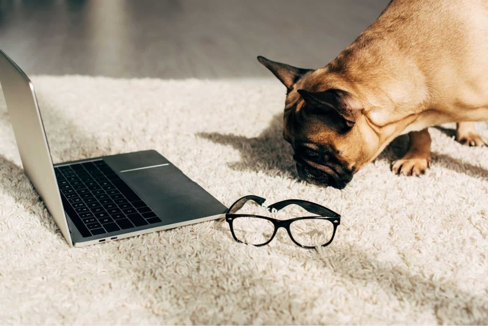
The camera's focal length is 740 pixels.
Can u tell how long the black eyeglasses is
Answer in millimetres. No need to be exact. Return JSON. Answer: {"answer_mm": 143}
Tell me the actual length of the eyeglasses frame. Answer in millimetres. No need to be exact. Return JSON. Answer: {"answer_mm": 146}
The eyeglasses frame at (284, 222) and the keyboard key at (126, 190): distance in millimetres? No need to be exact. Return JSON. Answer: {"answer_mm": 233}
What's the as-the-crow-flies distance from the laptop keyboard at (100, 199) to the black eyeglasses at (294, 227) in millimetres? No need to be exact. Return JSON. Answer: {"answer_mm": 259}
